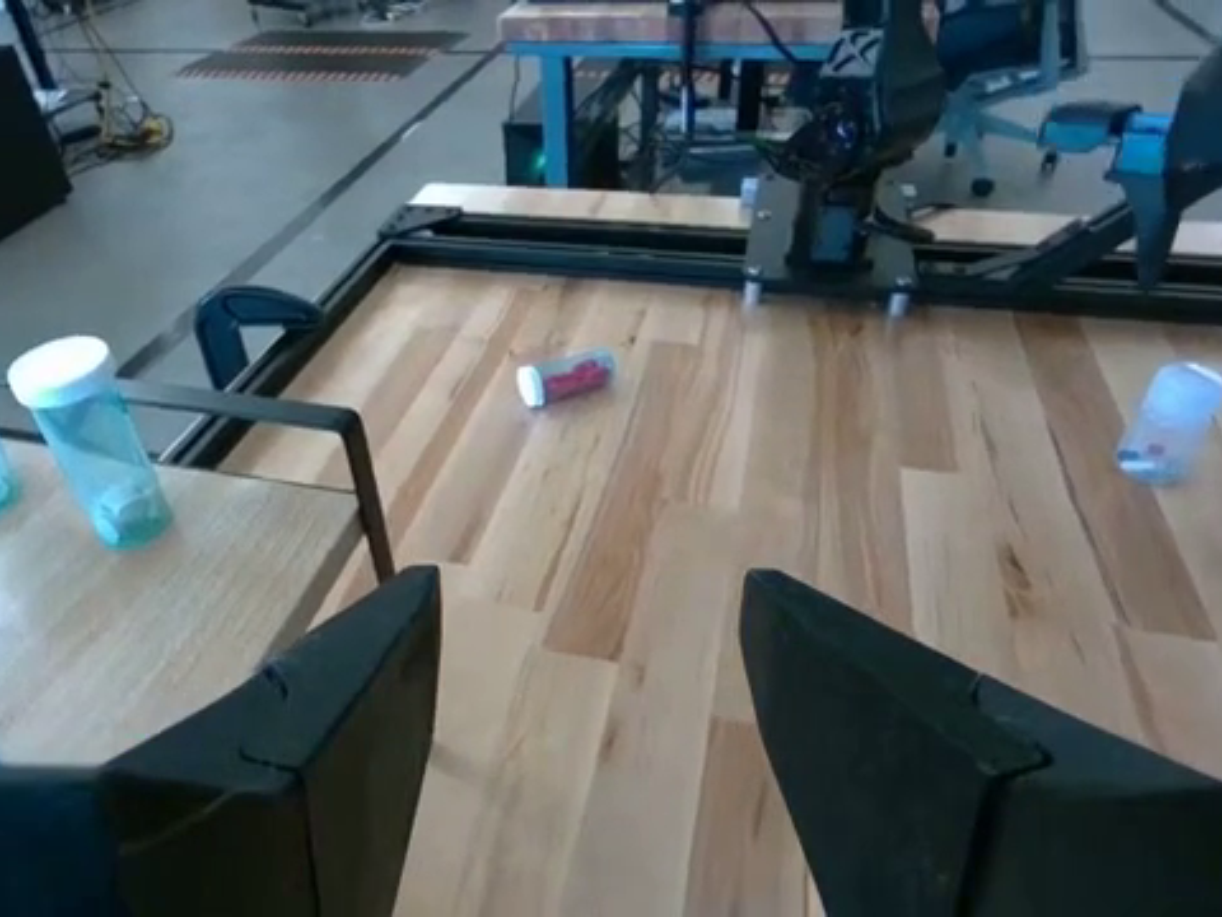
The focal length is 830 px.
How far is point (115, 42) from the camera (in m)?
4.873
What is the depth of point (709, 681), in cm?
37.8
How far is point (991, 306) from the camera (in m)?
0.608
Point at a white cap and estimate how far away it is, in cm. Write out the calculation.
Pixel: (59, 373)
Edges: (10, 389), (109, 356)
Size in pixels = sqrt((109 - 10)**2 + (389 - 356)**2) = 104 px
Real size ~ 2.7 cm
Distance from the camera = focal length * real size / size in pixels = 830 * 2.7 / 104 = 21.5 cm
